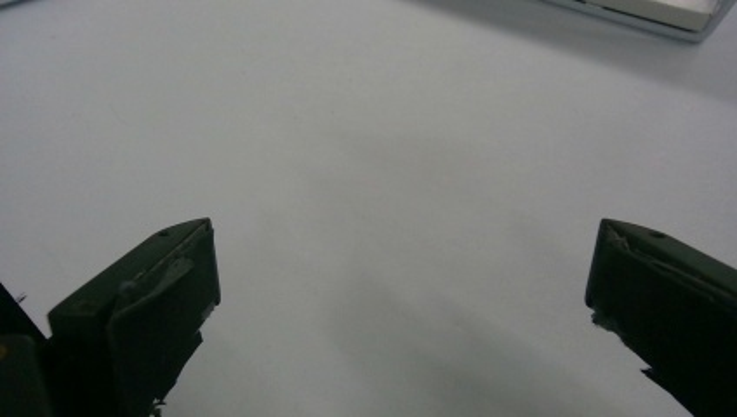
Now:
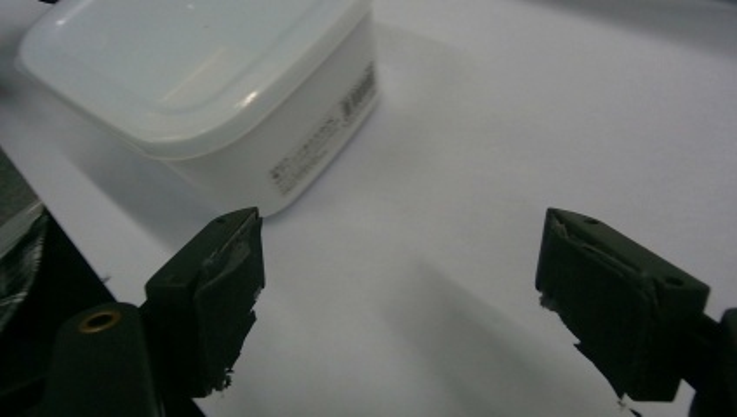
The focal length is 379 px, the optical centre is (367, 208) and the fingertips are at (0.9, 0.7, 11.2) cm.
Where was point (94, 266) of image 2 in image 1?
[6, 285]
